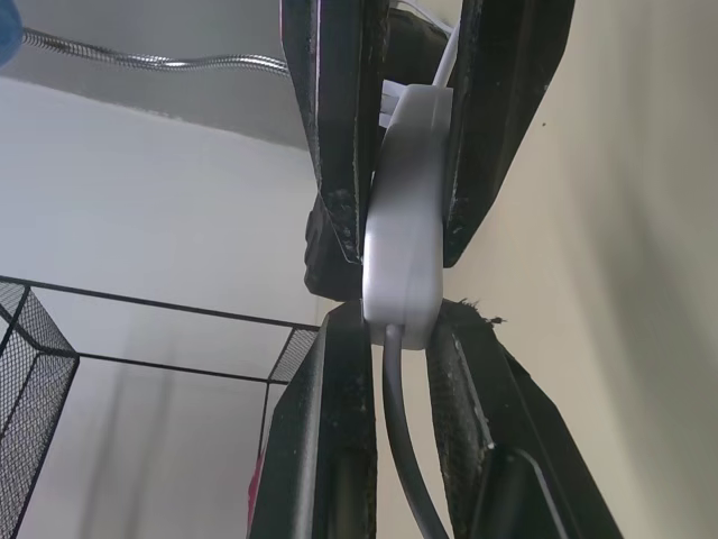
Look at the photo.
Query: Pixel (447,302) — depth? Answer in a sentence.
Result: In this image, the depth of pixel (447,302) is roughly 0.080 m.
Query: nearer the camera? pixel (338,422) or pixel (624,346)
Answer in a sentence.
Result: Of pixel (338,422) and pixel (624,346), the shallower in depth is pixel (338,422).
Query: How far is pixel (338,422) away from pixel (643,175)? Answer in a sentence.
Result: Taking depth into account, pixel (338,422) and pixel (643,175) are 0.152 m apart.
Query: Which of the small white switch at (406,215) or pixel (158,489) is the shorter distance from the camera? Answer in a sentence.
Result: From the camera's viewpoint, the closer of the small white switch at (406,215) and pixel (158,489) is the small white switch at (406,215).
Query: How far does pixel (643,175) lie from the point of view of this shot? Answer in a sentence.
Result: Pixel (643,175) has a depth from the camera of 0.157 m.
